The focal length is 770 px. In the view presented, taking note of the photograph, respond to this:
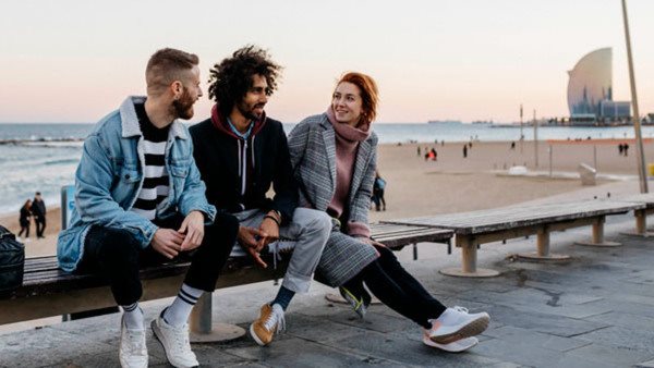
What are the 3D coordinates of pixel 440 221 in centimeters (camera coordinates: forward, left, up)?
(629, -93, -31)

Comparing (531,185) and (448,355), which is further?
(531,185)

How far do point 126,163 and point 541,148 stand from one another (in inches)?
3059

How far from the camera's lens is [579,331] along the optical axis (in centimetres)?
451

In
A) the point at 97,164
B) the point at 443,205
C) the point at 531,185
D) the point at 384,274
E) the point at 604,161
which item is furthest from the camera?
the point at 604,161

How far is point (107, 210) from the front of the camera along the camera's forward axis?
335 cm

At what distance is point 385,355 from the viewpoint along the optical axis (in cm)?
397

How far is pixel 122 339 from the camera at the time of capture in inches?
136

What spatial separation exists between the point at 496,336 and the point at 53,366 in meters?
2.37

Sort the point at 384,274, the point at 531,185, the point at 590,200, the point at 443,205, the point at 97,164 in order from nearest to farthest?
the point at 97,164
the point at 384,274
the point at 590,200
the point at 443,205
the point at 531,185

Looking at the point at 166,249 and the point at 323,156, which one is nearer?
the point at 166,249

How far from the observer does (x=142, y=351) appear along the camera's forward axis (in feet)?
11.3

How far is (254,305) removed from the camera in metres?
5.38

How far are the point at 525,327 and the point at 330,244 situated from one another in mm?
1324

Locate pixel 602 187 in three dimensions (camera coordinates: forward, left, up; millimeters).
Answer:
(23297, -8285, -115)

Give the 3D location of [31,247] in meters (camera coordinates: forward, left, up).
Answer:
(17.19, 6.57, -1.42)

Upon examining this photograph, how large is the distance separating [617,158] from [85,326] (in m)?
49.8

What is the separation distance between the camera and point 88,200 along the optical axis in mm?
3354

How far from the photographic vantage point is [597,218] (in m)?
8.33

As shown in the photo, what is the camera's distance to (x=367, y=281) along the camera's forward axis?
13.6 ft

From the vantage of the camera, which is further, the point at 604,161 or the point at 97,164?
the point at 604,161

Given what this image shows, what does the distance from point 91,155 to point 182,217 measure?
56 centimetres

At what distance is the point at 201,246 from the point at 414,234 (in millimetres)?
2031
